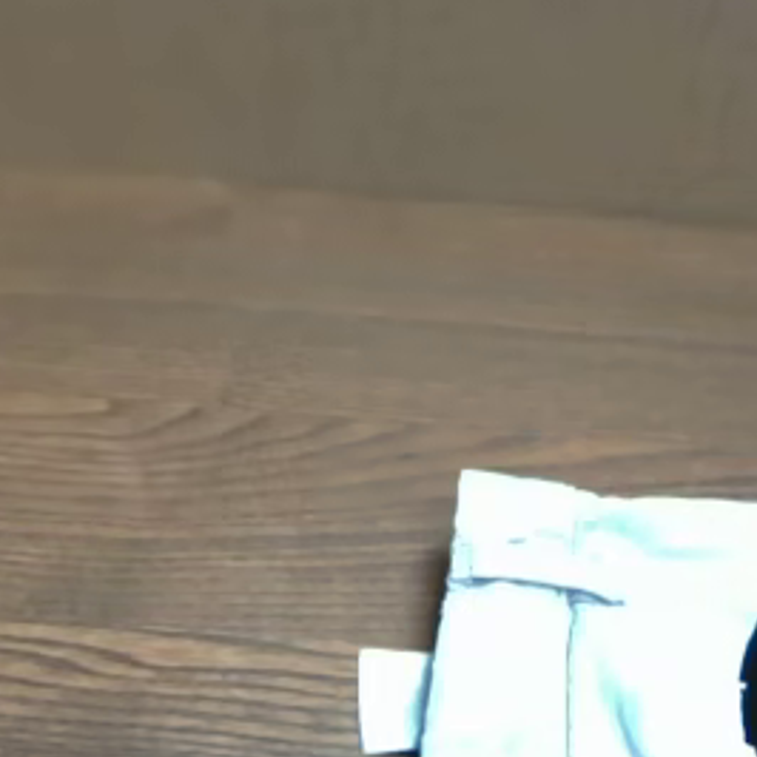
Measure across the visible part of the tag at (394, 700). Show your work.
True size ≈ 3.3 cm
Edge pixels: (394, 650), (394, 752)
Apparent size = 752 - 650 = 102 px
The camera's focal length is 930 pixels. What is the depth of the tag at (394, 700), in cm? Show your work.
Depth = focal length × true size / apparent size = 930 × 3.3 / 102 = 30.1 cm
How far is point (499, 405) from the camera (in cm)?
42.5
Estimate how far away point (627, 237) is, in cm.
59.7
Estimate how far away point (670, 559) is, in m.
0.323
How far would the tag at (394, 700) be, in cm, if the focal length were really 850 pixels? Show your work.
Depth = focal length × true size / apparent size = 850 × 3.3 / 102 = 27.5 cm
